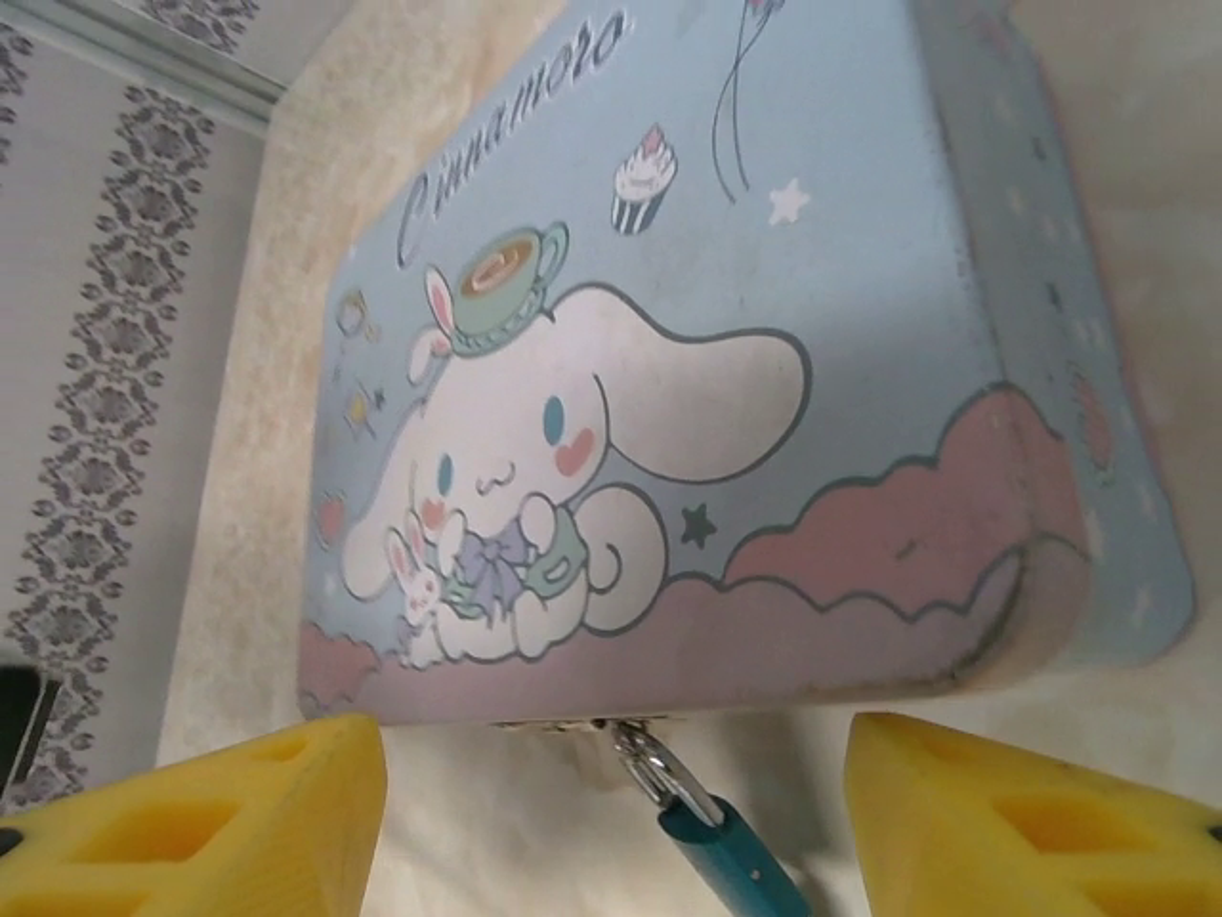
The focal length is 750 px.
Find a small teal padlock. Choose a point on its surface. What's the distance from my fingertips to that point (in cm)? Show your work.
Where the fingertips would meet: at (616, 750), depth ≈ 9.3 cm
Small teal padlock: at (701, 822), depth ≈ 14.3 cm
Ahead = object depth - fingertip depth = 14.3 - 9.3 = 5.0 cm
Right of the fingertips ≈ 1.7 cm
Down from the fingertips ≈ 3.3 cm
Total distance = √(ahead² + right² + down²) = √(5.0² + 1.7² + 3.3²) = 6.2 cm
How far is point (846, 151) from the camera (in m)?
0.088
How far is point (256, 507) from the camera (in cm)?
48.6
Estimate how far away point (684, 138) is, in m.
0.111
